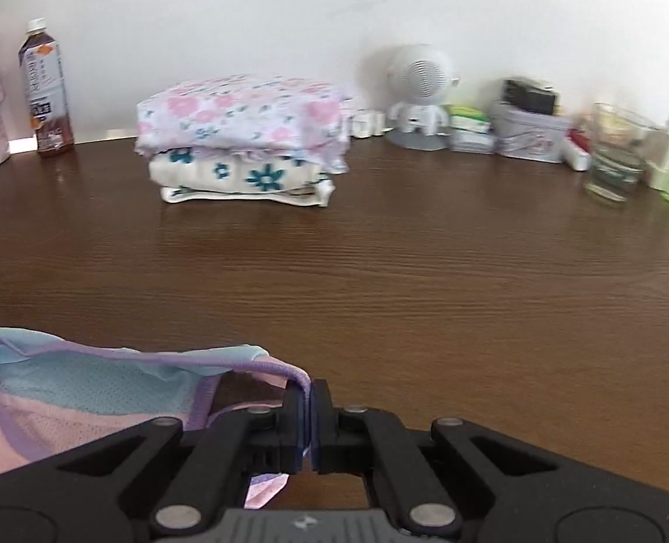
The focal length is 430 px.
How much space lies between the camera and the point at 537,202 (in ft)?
1.392

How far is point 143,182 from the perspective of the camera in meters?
0.436

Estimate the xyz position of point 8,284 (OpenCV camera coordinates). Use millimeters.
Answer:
(-268, 9, 285)

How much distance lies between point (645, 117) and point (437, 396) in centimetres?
64.9

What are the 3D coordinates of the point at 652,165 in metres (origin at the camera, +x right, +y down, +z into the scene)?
(0.466, -0.156, 0.495)

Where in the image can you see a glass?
(616, 159)

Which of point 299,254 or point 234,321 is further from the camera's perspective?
point 299,254

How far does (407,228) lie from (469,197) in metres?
0.101

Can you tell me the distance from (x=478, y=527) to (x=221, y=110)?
0.358 metres

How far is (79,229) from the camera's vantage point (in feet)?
1.166

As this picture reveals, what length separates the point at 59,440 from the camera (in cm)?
16.4

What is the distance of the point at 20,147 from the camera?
561mm

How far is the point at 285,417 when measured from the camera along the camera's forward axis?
4.29 inches

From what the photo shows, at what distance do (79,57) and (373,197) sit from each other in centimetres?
49.2

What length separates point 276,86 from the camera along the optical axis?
369mm

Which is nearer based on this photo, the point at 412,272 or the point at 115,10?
the point at 412,272

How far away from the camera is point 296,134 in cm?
35.1

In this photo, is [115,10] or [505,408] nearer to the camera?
[505,408]
